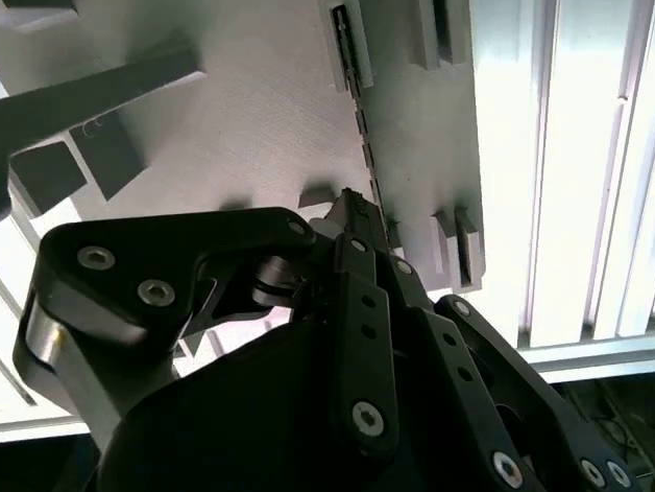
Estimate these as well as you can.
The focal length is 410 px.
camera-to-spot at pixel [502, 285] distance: 24.3 centimeters.
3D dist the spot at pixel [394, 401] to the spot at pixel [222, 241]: 5.3 centimeters.
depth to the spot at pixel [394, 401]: 7.2 centimeters.
